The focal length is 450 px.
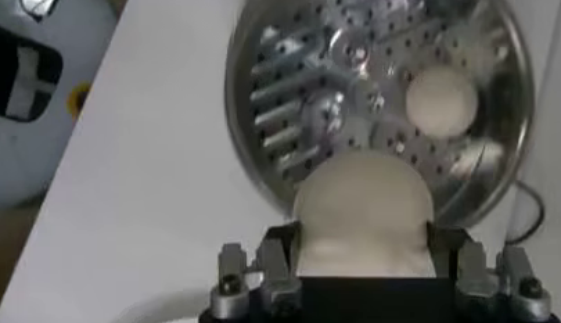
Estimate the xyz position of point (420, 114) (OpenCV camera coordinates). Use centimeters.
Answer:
(14.2, -4.7, 44.4)

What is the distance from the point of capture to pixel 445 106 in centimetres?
42.8

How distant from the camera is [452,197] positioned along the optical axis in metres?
0.464

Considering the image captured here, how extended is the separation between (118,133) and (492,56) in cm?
44.3

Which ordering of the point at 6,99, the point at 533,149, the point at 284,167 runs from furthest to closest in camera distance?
the point at 6,99 > the point at 533,149 > the point at 284,167

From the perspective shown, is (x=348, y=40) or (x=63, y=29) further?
(x=63, y=29)

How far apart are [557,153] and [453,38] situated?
0.261m

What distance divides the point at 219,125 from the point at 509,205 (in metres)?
0.429

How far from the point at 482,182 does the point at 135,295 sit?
0.418m

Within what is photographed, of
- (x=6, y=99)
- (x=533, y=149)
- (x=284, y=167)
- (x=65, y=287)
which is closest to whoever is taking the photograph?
(x=284, y=167)

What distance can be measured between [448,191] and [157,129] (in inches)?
13.97

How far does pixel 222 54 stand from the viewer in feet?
1.946

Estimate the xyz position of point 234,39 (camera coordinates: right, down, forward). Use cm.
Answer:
(-3.7, -10.2, 38.0)

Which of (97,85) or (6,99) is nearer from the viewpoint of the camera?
(97,85)

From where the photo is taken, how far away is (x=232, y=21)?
0.596m

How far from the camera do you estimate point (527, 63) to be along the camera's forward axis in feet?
1.346

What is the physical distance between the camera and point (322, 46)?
461 mm

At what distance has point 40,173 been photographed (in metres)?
1.048

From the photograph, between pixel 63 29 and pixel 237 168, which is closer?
pixel 237 168

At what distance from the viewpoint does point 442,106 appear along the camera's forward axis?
42.9cm

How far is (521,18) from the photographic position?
0.648m

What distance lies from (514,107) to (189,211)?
39.5cm

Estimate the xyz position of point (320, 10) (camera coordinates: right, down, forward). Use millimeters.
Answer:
(42, -157, 461)
